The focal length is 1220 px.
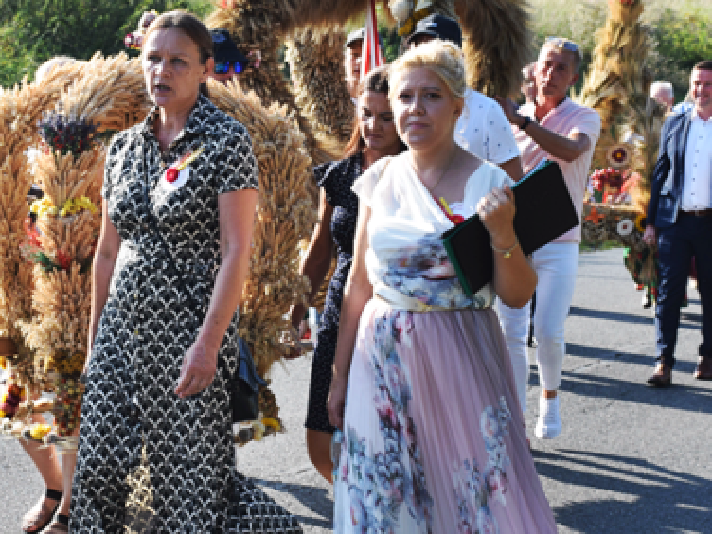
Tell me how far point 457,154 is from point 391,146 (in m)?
0.76

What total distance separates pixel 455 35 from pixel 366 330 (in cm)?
207

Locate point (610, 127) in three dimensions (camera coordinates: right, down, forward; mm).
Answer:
(2472, -1353, 12222)

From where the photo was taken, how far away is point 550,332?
22.0 feet

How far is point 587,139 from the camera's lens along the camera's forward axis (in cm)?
642

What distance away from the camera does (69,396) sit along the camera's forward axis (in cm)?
467

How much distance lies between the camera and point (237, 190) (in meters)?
3.81

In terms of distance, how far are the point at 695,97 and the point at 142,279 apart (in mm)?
6212

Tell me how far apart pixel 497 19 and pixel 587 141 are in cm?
134

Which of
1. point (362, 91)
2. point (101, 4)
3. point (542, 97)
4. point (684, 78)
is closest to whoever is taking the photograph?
point (362, 91)

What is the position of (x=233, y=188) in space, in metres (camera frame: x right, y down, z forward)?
(-0.38, -0.25, 3.81)

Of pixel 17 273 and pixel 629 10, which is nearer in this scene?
pixel 17 273

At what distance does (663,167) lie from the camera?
911 cm

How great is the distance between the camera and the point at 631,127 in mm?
12079

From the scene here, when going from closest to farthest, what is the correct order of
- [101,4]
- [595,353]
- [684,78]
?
[595,353] → [101,4] → [684,78]

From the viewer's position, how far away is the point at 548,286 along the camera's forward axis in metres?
6.64

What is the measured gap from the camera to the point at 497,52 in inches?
297

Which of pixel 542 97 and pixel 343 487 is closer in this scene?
pixel 343 487

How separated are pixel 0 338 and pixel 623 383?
16.9ft

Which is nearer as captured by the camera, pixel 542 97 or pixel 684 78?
pixel 542 97

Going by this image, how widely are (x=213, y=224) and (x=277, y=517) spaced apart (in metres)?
0.99

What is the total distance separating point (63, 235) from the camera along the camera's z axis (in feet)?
15.1

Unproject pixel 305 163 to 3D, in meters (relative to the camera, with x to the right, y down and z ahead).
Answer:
(-0.21, -0.42, 5.02)
